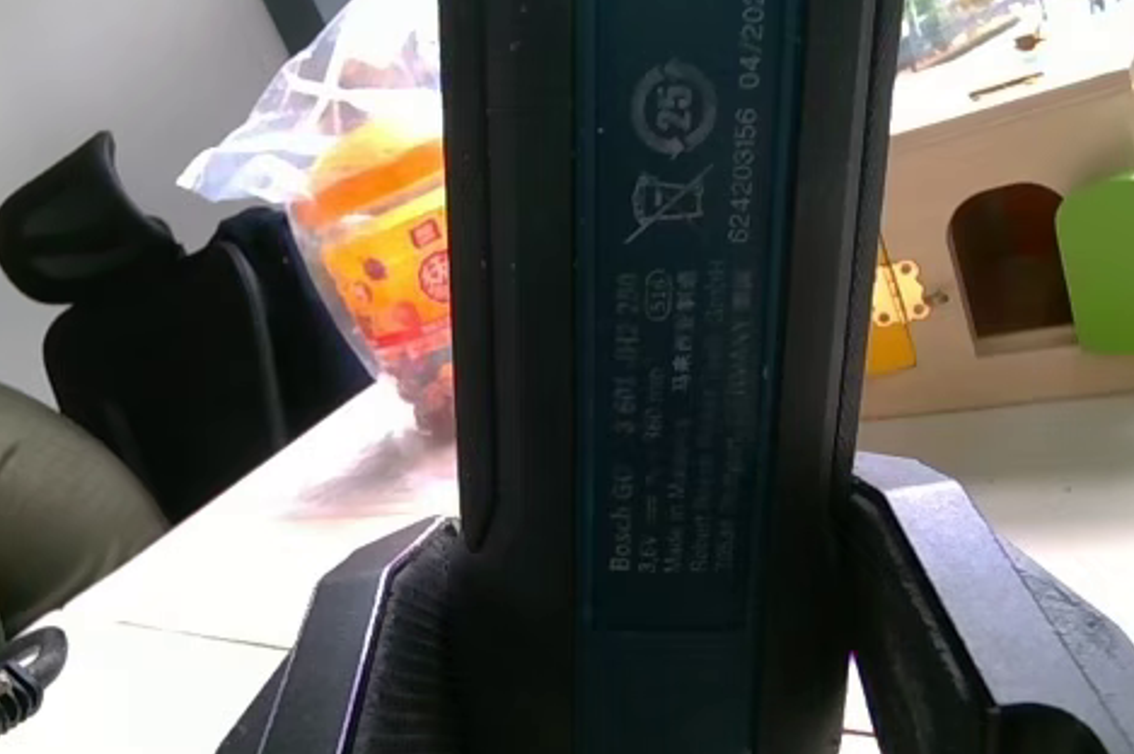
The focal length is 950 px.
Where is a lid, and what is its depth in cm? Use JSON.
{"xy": [383, 160], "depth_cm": 51.5}
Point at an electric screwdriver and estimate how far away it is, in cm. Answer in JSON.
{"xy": [673, 64], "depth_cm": 6.2}
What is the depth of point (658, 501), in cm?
7.1
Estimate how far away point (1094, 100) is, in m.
0.282
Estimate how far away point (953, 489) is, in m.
0.076
